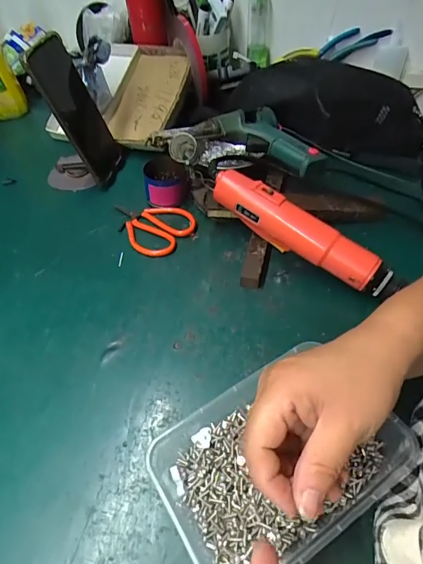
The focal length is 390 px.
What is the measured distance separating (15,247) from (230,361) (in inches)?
11.84

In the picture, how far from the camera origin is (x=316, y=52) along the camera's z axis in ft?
1.823

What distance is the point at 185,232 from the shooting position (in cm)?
46.7

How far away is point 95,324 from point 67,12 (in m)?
0.653

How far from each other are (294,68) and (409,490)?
0.472m

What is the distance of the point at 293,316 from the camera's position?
1.260 feet

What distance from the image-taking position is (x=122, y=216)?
493mm

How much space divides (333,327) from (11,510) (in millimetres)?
303

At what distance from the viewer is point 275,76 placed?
0.513 meters

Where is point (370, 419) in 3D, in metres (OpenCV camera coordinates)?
(0.086, 0.074, 0.212)

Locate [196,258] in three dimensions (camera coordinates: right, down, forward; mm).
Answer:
(-17, -27, 448)

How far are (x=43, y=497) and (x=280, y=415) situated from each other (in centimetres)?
20.3

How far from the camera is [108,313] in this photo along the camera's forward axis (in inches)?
15.84

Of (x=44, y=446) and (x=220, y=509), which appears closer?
(x=220, y=509)

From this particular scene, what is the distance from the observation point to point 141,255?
45.2 cm

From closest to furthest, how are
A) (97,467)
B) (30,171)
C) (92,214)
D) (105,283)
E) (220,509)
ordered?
(220,509) → (97,467) → (105,283) → (92,214) → (30,171)

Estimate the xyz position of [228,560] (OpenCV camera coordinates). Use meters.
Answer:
(0.011, 0.174, 0.243)

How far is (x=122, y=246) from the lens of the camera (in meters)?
0.457

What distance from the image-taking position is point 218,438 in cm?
29.3

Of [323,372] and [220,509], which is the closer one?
[323,372]

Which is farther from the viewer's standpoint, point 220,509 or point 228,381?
point 228,381

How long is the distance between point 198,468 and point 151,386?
0.087m

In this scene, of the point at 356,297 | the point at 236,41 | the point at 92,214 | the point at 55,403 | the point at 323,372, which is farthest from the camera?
the point at 236,41
